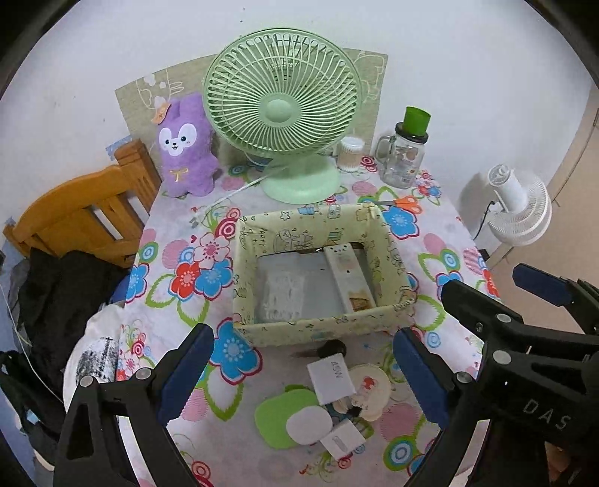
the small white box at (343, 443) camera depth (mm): 207
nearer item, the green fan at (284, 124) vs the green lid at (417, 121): green fan
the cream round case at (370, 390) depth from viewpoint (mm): 255
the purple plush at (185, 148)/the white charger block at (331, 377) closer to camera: white charger block
